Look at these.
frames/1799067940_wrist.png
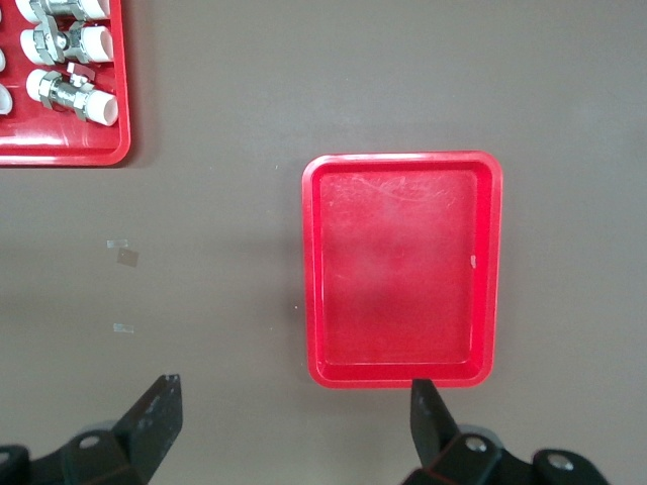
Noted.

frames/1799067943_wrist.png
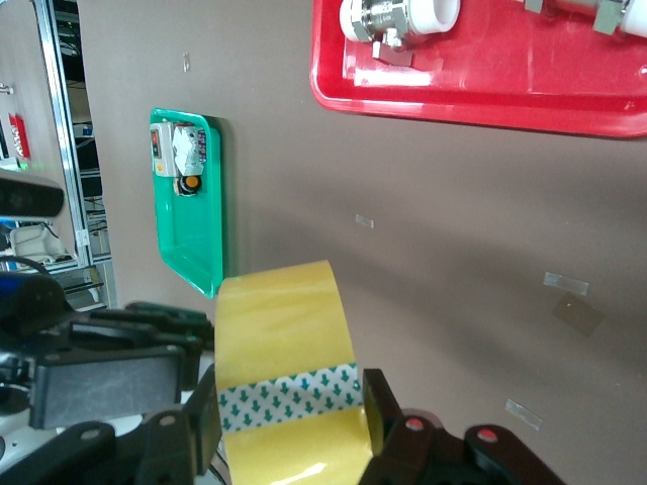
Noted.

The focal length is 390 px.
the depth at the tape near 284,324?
5.7 inches.
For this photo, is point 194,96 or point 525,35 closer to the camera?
Point 525,35.
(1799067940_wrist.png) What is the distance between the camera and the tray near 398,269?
22.1 inches.
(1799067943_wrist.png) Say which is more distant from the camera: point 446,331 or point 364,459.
Point 446,331.
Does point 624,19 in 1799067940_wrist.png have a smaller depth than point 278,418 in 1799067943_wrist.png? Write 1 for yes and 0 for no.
0
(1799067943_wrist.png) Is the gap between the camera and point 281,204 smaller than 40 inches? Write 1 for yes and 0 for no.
1
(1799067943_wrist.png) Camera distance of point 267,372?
5.3 inches.
